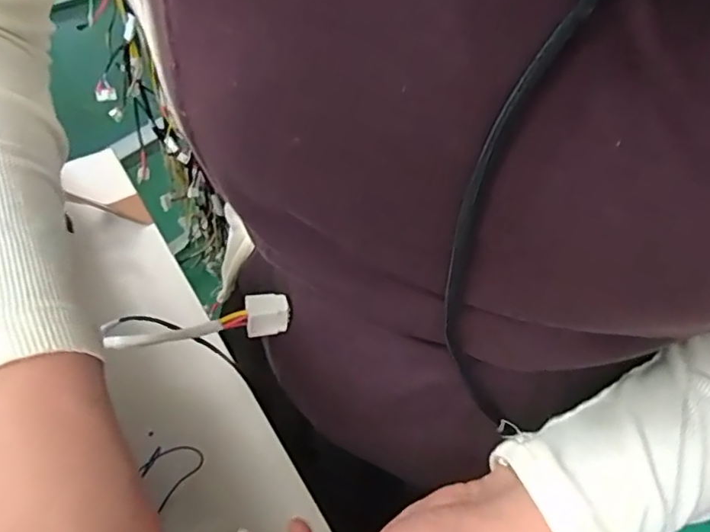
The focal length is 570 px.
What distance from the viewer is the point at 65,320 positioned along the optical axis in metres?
0.197

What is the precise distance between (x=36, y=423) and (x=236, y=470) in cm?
24.8

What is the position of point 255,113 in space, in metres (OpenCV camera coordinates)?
(-0.032, -0.050, 0.192)

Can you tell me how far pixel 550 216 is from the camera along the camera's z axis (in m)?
0.181

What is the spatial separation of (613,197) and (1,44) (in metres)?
0.271

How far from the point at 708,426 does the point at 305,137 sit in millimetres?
211

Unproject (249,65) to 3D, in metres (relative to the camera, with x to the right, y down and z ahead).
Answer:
(-0.032, -0.062, 0.182)

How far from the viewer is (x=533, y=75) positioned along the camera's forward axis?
0.521ft

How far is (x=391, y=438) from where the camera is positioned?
12.71 inches

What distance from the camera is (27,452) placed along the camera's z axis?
6.84 inches

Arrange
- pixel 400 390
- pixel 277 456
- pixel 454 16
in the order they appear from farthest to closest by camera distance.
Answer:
pixel 277 456, pixel 400 390, pixel 454 16

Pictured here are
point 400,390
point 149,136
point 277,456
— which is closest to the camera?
point 400,390

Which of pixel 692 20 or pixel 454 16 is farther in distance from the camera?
pixel 454 16

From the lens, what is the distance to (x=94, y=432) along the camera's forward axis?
187mm

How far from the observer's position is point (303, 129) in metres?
0.188

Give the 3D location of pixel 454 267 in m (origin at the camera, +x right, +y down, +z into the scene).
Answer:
(0.038, 0.001, 0.214)

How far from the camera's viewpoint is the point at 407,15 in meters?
0.162

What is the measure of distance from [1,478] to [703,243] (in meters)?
0.220

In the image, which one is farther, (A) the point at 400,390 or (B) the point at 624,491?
(A) the point at 400,390

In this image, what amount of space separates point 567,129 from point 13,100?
0.236 meters

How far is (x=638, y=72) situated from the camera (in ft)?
0.486

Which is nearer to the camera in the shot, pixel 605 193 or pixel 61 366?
pixel 605 193
